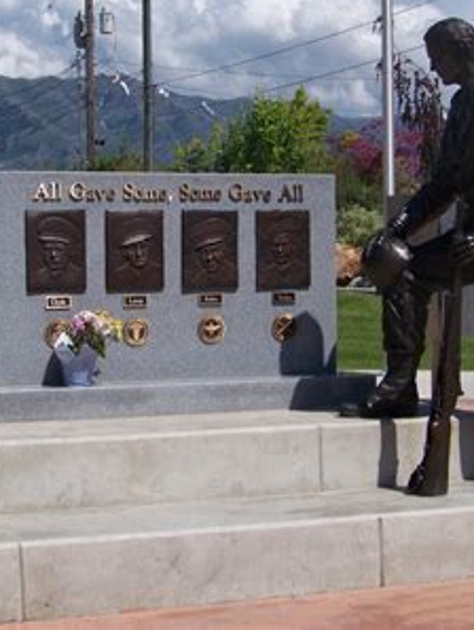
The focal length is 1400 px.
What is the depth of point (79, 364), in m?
9.062
